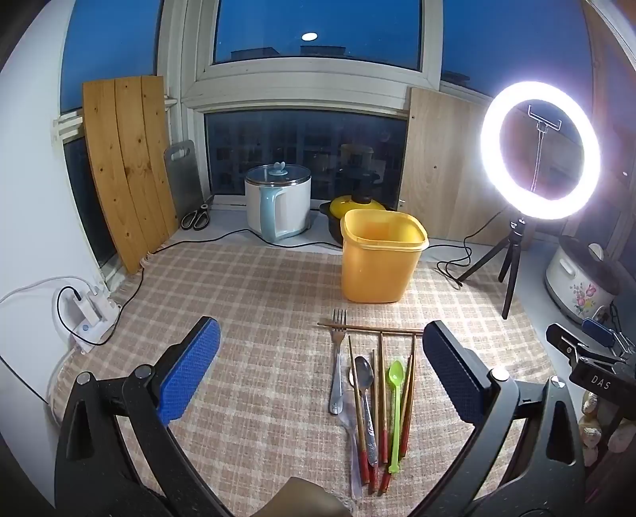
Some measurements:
How far from the yellow plastic tub seen at (x=379, y=256) is the white pot seen at (x=278, y=203)?
29.2 centimeters
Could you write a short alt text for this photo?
Two black gripper arms with blue pads reach over a checked cloth holding cutlery, chopsticks and a plastic tub by a window.
camera to the white pot seen at (x=278, y=203) distance pls
55.7 centimeters
does the yellow plastic tub seen at (x=379, y=256) exceed 20 centimeters in distance from the camera
Yep
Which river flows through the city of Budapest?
The Danube flows through Budapest.
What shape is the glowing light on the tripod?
A round ring
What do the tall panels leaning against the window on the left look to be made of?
Wood
